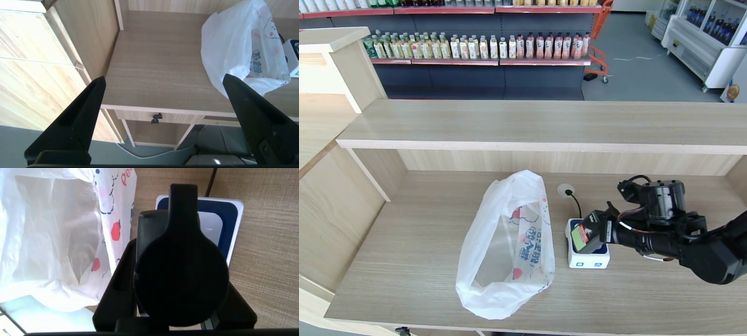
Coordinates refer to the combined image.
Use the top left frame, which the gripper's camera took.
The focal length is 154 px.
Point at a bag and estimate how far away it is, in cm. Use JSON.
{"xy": [243, 42], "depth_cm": 37.5}
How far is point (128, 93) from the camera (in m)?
0.448
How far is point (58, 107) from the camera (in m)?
0.585
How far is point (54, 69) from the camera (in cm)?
38.5
